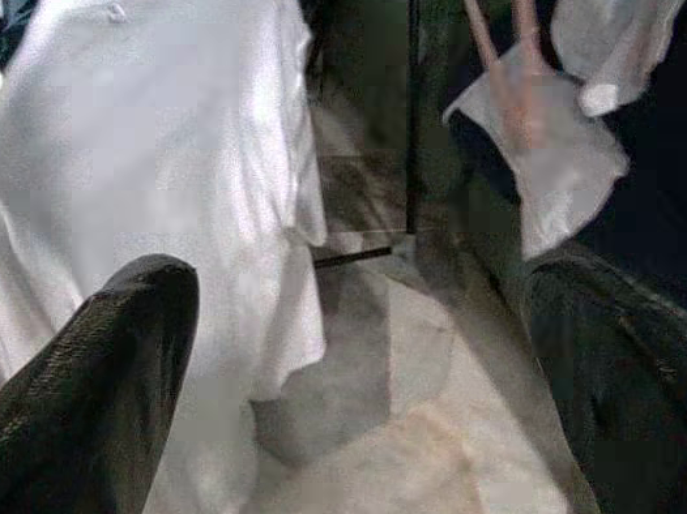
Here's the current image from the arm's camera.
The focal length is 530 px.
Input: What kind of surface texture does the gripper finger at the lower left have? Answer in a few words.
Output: Ridged and slightly shiny
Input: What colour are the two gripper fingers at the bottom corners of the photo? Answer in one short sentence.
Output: The gripper fingers are black.
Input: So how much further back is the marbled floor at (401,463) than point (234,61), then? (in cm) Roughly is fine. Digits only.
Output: 42
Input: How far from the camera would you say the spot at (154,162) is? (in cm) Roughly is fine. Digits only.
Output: 33
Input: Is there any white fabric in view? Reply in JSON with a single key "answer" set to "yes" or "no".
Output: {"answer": "yes"}
